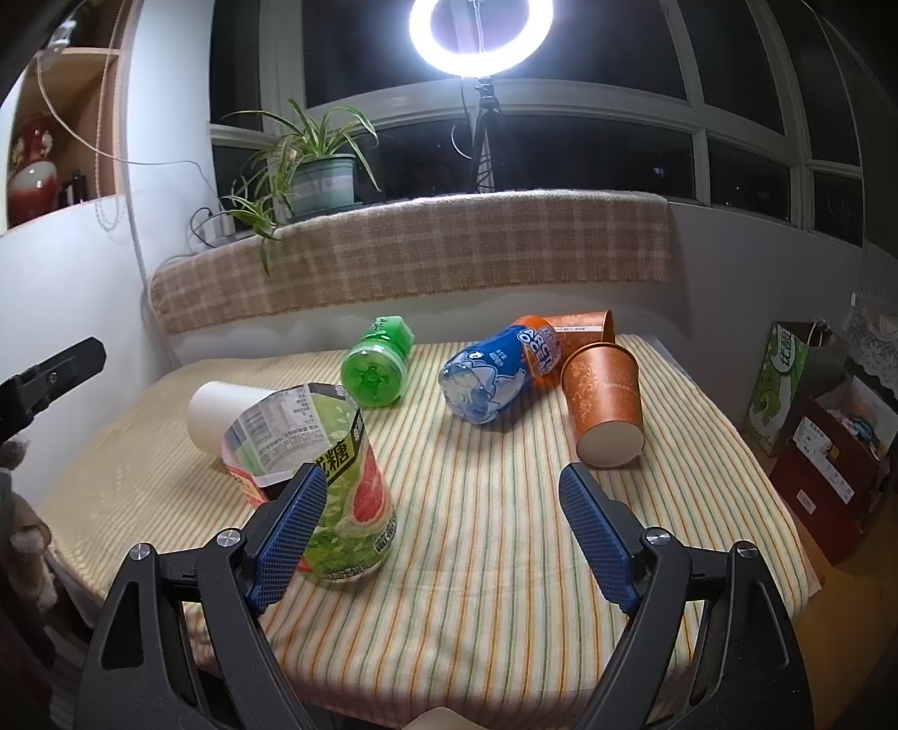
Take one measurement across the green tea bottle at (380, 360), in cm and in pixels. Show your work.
Actual size ≈ 5.8 cm
Edges: (359, 342), (405, 382)
Apparent size = √((405 − 359)² + (382 − 342)²) = 61 px
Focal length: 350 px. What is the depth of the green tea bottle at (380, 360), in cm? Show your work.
Distance from the camera = focal length × actual size ÷ apparent size = 350 × 5.8 ÷ 61 = 33.3 cm
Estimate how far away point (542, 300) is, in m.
0.470
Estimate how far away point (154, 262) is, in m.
0.512
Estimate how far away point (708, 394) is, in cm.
51.0
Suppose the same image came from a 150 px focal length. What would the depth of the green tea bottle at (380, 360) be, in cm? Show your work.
Distance from the camera = focal length × actual size ÷ apparent size = 150 × 5.8 ÷ 61 = 14.3 cm
